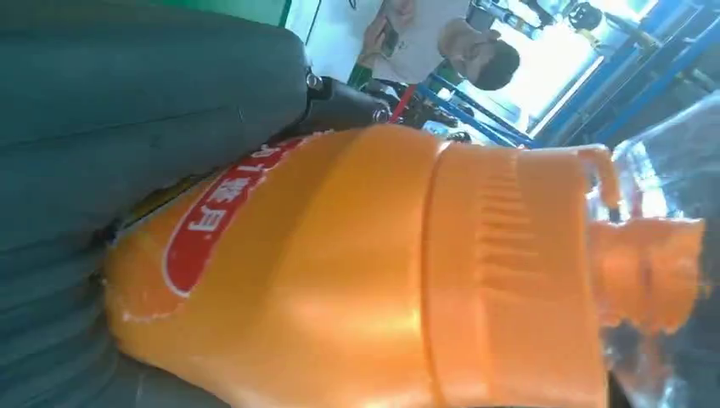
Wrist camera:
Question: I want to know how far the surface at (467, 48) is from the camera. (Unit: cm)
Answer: approximately 127.4 centimeters

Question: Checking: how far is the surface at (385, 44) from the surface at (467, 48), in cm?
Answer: approximately 29.1 centimeters

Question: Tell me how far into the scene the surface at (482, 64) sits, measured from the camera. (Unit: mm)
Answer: approximately 1236 millimeters

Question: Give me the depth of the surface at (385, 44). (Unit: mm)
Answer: approximately 1278 millimeters

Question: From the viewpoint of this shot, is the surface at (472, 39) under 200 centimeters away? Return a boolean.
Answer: true

